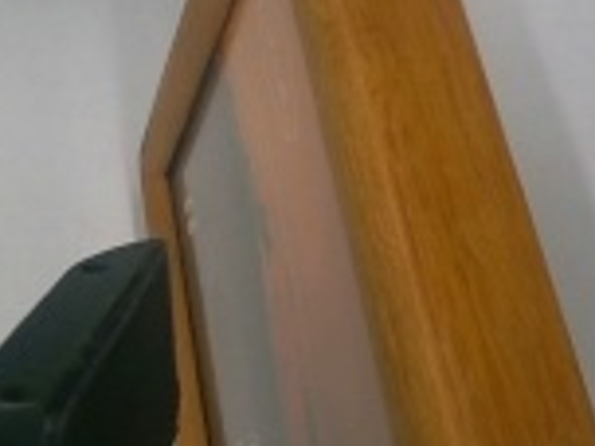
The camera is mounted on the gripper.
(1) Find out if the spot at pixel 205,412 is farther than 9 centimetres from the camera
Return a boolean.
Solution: True
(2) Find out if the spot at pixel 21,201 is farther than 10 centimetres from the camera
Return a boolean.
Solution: True
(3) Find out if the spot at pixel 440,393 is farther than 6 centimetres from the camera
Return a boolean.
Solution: True
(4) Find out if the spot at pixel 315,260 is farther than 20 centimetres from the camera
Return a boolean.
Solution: False
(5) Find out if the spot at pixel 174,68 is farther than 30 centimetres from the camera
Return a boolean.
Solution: False
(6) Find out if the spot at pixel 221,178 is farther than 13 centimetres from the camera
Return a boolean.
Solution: True
